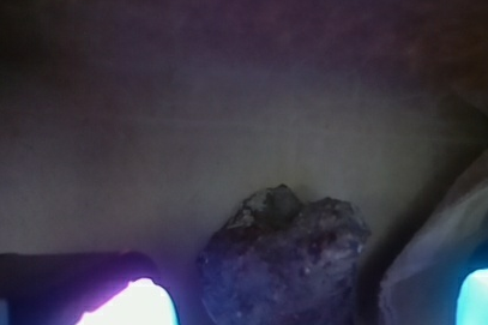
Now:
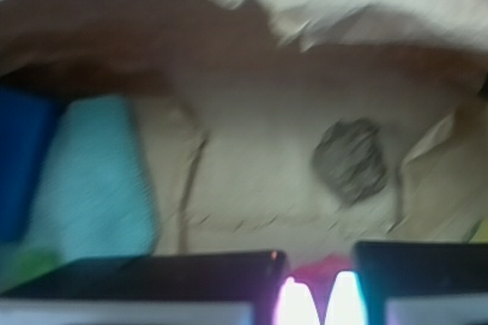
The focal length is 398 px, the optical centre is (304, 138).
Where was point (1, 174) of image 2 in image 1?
out of view
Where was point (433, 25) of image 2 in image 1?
moved
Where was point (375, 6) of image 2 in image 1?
moved
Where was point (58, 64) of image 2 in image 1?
out of view
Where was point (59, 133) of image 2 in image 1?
out of view
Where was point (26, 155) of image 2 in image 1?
out of view
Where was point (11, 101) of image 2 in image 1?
out of view
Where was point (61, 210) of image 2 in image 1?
out of view
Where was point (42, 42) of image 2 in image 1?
out of view
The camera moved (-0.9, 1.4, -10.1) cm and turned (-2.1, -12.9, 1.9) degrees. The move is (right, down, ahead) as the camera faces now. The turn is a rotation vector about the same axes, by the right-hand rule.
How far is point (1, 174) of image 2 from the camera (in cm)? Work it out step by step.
Same point in image 1: out of view, so can't triangulate
Estimated depth ≈ 15.6 cm
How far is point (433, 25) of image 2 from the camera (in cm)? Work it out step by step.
Same point in image 1: it moved, so can't triangulate
Estimated depth ≈ 8.5 cm
